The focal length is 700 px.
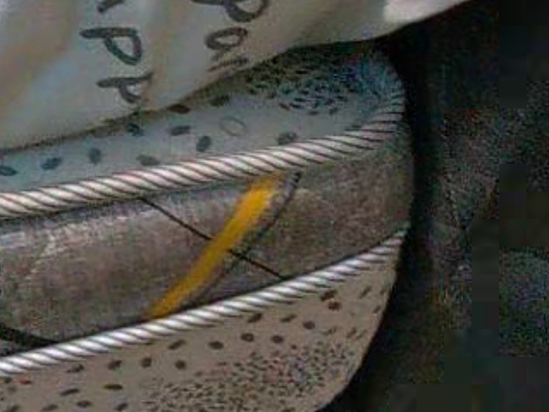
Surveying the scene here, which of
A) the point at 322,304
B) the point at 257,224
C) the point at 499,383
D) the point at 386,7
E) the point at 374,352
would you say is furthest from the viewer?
the point at 374,352

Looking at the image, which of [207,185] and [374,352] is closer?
[207,185]

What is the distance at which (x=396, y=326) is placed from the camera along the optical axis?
38.7cm

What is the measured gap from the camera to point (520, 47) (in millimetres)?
254

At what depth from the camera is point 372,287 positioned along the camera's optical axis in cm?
34.1

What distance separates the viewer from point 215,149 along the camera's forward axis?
27.8cm

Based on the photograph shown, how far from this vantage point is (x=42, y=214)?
0.814ft

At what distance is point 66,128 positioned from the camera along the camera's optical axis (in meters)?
0.257

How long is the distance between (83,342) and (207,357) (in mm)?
70

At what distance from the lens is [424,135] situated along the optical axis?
1.010 ft

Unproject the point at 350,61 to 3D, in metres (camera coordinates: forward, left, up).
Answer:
(0.311, -0.031, 0.061)

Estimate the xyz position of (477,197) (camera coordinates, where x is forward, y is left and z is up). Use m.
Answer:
(0.303, -0.082, 0.003)

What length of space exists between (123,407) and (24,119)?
160 mm

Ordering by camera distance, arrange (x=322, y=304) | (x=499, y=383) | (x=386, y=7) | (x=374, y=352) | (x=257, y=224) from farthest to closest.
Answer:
(x=374, y=352) → (x=322, y=304) → (x=257, y=224) → (x=386, y=7) → (x=499, y=383)

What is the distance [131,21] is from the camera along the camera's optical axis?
0.226 m

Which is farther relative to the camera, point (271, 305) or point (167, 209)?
point (271, 305)

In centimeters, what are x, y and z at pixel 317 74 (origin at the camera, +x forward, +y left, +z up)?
(30.8, -1.8, 5.5)

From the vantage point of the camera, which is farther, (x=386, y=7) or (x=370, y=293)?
(x=370, y=293)

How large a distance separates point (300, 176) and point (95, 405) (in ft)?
0.488

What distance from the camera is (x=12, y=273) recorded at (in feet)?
0.816

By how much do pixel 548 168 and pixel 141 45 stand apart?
162 millimetres

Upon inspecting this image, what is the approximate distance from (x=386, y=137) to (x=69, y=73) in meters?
0.130
